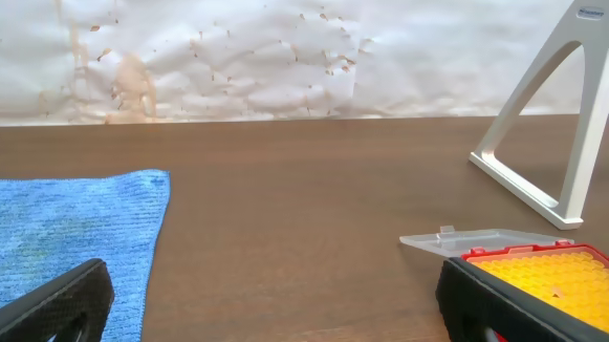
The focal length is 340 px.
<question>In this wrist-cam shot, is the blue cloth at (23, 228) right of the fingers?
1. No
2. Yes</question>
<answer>1</answer>
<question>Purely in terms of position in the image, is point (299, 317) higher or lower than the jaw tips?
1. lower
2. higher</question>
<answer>1</answer>
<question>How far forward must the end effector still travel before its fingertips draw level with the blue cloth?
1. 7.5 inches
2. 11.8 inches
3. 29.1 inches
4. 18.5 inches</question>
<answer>1</answer>
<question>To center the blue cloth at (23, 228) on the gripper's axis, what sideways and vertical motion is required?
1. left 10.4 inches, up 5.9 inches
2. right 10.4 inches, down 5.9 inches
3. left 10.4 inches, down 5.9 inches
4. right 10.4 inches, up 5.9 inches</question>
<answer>3</answer>
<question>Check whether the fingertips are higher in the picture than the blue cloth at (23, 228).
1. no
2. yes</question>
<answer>1</answer>
